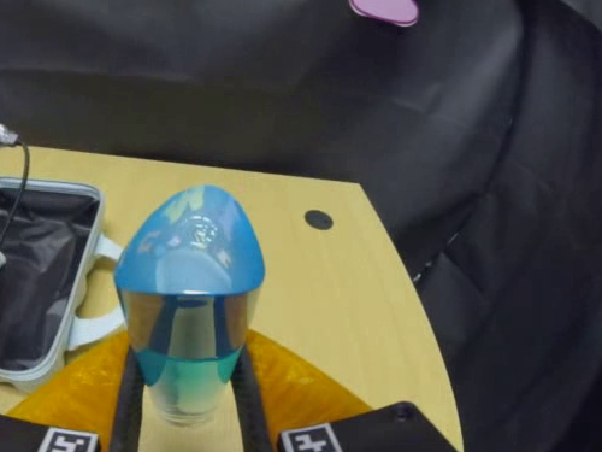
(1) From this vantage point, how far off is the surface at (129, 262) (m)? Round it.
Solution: 0.09 m.
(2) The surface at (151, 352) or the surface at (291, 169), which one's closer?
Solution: The surface at (151, 352).
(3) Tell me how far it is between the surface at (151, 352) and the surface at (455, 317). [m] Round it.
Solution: 1.32 m.
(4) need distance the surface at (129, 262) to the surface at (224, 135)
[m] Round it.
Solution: 0.75 m.
